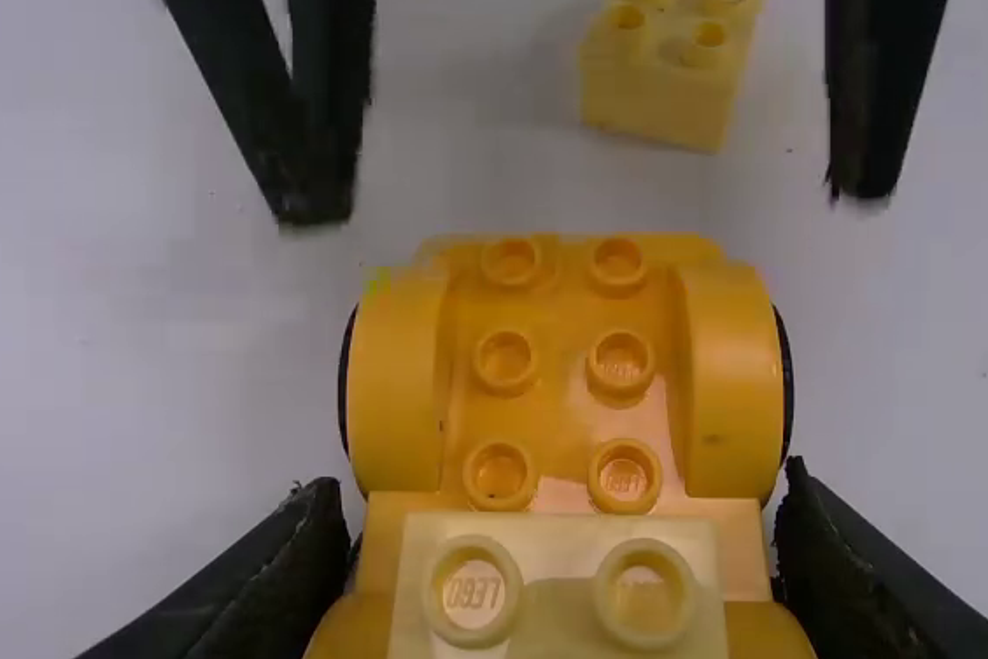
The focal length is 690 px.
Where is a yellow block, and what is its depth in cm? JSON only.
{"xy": [664, 48], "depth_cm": 13.5}
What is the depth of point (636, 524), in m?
0.07
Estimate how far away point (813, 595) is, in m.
0.06
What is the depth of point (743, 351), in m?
0.09
